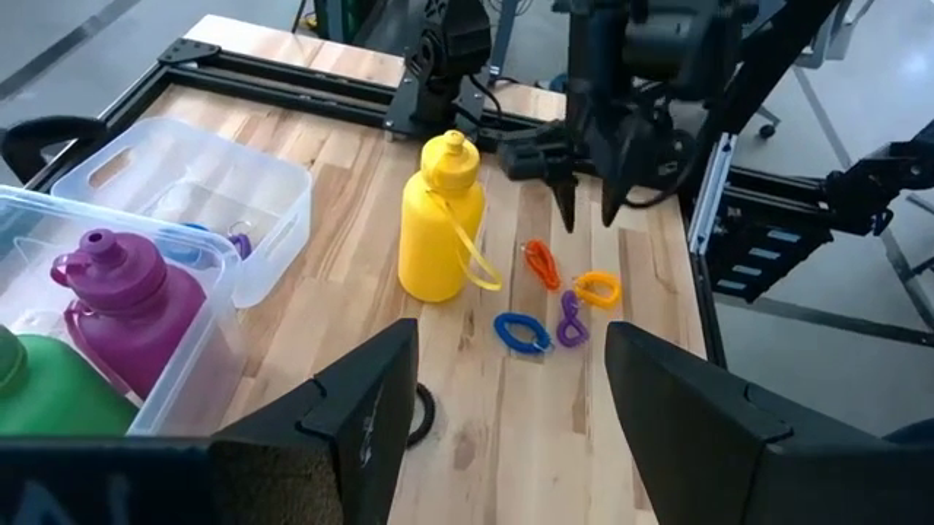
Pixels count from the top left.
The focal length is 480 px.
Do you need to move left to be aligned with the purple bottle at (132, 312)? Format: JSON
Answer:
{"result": true}
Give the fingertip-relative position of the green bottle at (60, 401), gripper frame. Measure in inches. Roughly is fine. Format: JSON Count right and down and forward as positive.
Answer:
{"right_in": -10, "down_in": 4, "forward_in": 5}
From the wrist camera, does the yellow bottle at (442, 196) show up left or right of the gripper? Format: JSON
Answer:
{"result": "left"}
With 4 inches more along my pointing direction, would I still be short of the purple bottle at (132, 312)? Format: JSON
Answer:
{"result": true}
